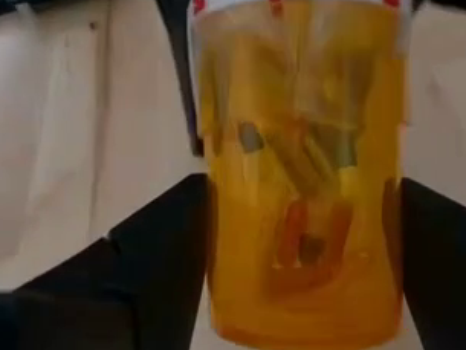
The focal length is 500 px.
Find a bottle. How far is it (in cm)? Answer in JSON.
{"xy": [303, 176], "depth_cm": 9.0}
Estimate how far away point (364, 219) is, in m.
0.09
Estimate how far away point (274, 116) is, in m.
0.09
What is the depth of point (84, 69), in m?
0.40
